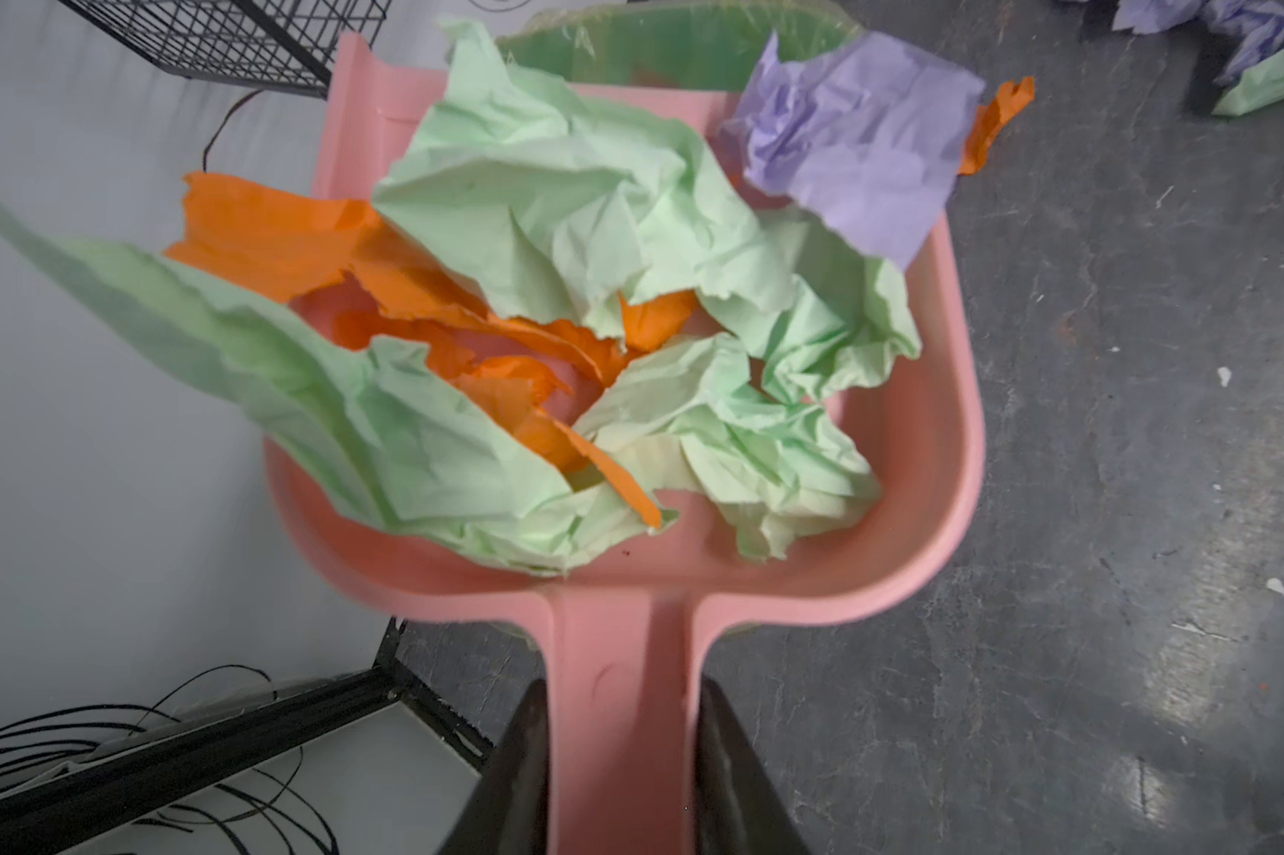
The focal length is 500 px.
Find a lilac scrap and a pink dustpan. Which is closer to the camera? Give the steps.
Lilac scrap: at (846, 128), depth ≈ 10.4 cm
Pink dustpan: at (623, 624), depth ≈ 8.0 cm
Compare the depths: 8.0 < 10.4
Closer: pink dustpan
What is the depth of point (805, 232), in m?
0.105
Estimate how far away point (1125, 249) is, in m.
0.336
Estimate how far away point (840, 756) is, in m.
0.358
